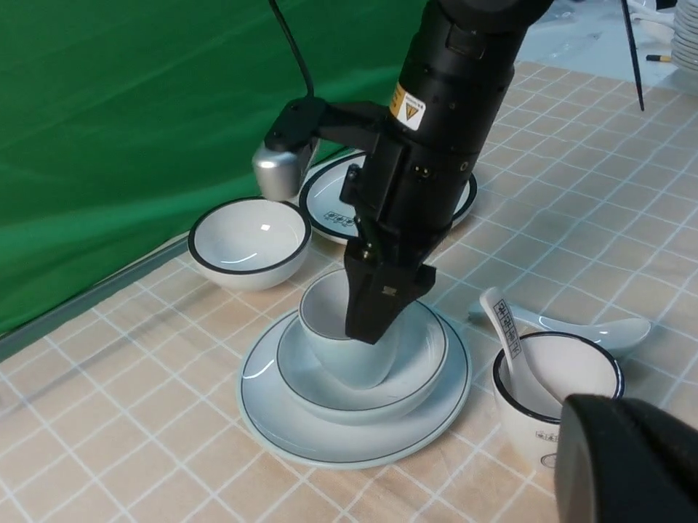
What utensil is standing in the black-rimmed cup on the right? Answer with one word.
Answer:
spoon
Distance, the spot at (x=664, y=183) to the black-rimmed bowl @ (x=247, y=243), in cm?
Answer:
44.2
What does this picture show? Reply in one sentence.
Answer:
A black robot gripper is at a cup sitting in a bowl on a plate, with other dishes and spoons around it on a tan surface with a white grid.
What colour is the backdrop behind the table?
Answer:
Green
